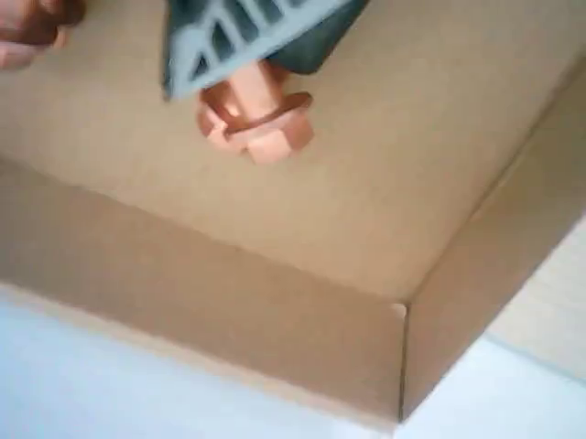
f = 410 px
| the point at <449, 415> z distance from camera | 8.2 inches |
